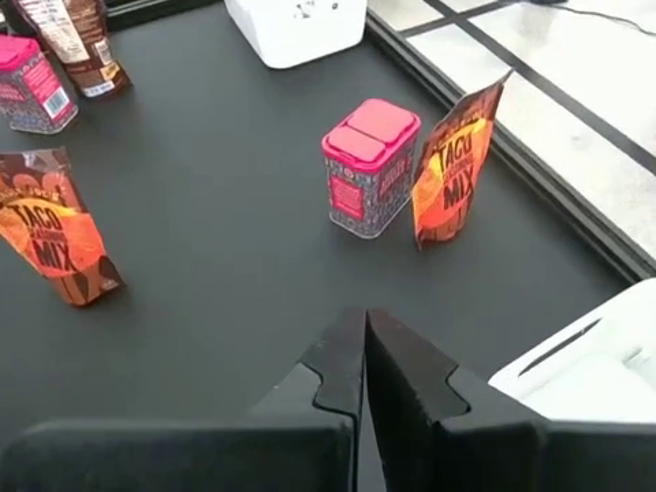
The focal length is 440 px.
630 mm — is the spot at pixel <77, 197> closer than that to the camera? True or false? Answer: true
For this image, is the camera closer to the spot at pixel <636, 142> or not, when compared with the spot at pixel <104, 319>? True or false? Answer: false
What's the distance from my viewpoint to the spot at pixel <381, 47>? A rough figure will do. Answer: 502 mm
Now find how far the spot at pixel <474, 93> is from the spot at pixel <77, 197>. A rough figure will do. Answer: 251 mm
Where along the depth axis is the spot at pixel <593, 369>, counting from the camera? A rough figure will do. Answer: 274 mm
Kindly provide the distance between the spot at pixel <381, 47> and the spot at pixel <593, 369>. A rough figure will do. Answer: 393 mm
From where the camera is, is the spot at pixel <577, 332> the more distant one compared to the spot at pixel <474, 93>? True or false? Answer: false
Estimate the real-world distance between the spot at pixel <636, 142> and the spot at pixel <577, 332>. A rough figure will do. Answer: 1706 mm
